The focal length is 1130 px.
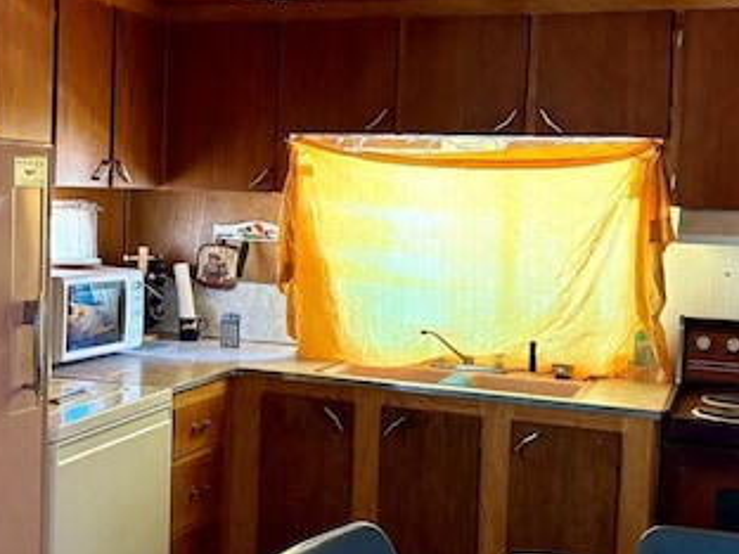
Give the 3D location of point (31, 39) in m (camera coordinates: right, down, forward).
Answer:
(-0.99, -0.70, 3.22)

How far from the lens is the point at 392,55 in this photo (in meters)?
3.70

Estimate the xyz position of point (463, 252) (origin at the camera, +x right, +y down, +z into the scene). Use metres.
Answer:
(0.31, -0.09, 3.85)

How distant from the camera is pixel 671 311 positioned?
3.77 m

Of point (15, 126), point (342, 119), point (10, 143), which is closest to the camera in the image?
point (10, 143)

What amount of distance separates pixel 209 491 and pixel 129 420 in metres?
0.63

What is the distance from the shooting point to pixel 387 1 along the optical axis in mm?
3710

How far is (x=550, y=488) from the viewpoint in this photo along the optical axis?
3332 mm

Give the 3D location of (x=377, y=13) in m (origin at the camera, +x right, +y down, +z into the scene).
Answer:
(0.03, -0.87, 3.72)

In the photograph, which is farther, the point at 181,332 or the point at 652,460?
the point at 181,332

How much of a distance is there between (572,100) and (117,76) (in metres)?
1.47

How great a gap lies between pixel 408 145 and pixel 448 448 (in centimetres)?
106

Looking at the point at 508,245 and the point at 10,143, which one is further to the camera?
the point at 508,245

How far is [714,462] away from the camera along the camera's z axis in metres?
3.19

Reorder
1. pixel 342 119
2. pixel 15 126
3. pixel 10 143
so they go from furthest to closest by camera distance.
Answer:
pixel 342 119 > pixel 15 126 > pixel 10 143

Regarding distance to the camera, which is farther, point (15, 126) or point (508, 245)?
point (508, 245)

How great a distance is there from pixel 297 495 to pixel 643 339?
1218mm

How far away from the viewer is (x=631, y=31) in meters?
3.48

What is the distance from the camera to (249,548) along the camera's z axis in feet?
11.8

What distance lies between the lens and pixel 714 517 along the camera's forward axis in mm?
3202

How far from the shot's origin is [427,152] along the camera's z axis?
3.84 metres

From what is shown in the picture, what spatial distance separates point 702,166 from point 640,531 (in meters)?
1.09

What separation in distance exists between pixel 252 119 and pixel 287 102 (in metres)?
0.14
